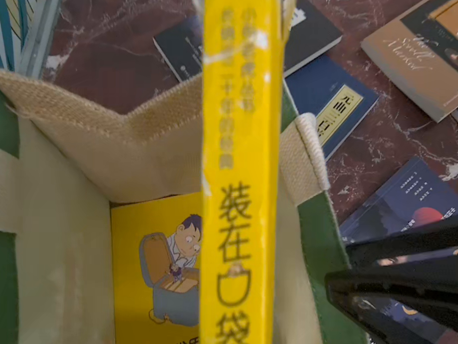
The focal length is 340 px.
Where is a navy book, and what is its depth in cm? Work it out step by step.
Location: (329, 94)
Edge pixels: (292, 74), (353, 128)
Apparent size = sqrt((353 - 292)^2 + (128 - 74)^2) = 81 px
True size ≈ 10.4 cm
Depth = focal length * true size / apparent size = 340 * 10.4 / 81 = 43.7 cm
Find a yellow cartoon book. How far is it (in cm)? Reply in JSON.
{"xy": [156, 228], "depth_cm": 35.7}
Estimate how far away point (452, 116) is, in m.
0.450
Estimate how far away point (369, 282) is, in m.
0.139
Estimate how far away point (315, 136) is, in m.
0.172
